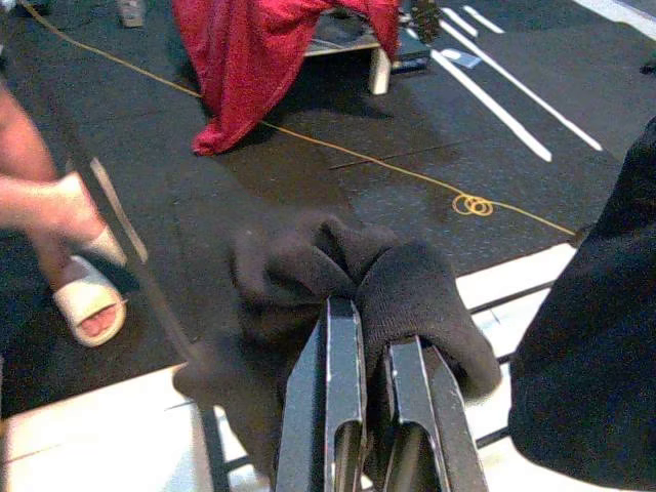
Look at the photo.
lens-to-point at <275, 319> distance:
4.9 inches.
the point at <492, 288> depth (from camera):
37.6 inches.
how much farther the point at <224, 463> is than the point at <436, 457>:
21.8 inches.
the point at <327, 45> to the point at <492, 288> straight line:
33.2 inches.
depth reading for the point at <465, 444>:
2.6 inches.
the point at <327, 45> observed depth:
48.5 inches.
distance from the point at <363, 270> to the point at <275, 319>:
1.2 inches.
